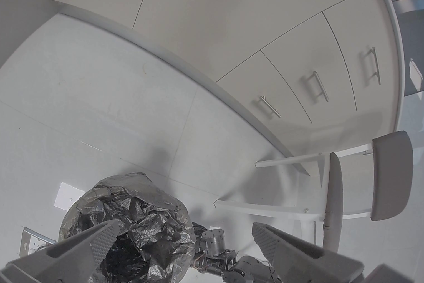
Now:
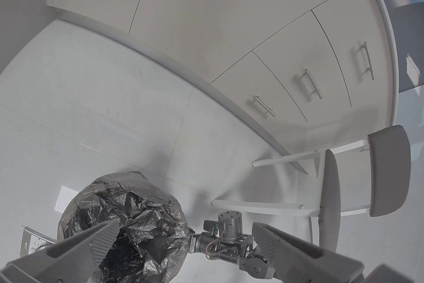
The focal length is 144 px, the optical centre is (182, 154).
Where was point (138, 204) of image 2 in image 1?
[143, 209]
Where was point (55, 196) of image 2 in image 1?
[54, 196]
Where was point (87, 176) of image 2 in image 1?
[88, 176]
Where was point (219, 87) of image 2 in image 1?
[224, 86]
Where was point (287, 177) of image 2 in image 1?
[289, 178]
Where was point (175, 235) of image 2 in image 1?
[181, 240]
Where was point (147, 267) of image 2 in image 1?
[151, 272]
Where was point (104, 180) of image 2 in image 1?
[107, 184]
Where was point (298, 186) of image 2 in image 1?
[299, 187]
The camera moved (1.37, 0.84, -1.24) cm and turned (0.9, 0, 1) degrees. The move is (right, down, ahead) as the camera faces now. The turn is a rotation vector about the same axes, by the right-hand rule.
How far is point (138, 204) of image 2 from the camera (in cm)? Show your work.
Match in image 1: (143, 209)
Lens distortion: small
With the camera's turn undone = (143, 209) rotated by (-0.9, 0, -1) degrees = (144, 212)
Disparity in y = 212 - 204 = 8 px, too small to triangulate
Depth ≈ 23.1 cm
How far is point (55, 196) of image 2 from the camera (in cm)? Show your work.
Match in image 1: (54, 196)
Lens distortion: too large to triangulate
Depth ≈ 33.3 cm
